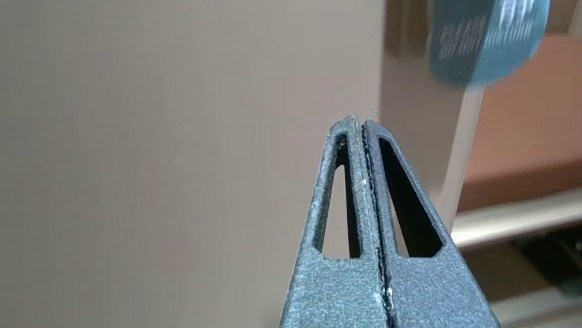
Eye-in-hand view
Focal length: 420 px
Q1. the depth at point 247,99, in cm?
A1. 33.5 centimeters

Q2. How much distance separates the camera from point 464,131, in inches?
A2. 16.1 inches

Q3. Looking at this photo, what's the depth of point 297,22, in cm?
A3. 30.3 centimeters

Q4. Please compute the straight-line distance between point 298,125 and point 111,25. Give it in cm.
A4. 15.8 centimeters

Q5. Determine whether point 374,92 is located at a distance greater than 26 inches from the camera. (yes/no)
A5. no

